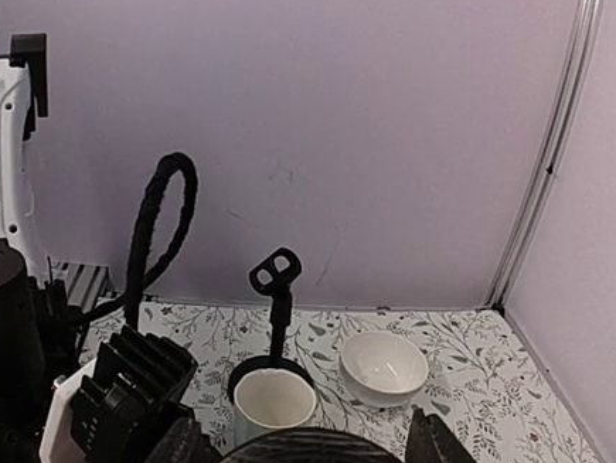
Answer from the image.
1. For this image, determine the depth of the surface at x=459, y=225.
32.9 in
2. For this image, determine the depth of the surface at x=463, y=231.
33.2 in
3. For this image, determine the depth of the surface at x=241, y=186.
29.4 in
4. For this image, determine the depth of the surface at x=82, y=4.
22.4 in
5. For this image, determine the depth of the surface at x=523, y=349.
27.4 in
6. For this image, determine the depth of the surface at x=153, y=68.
24.9 in
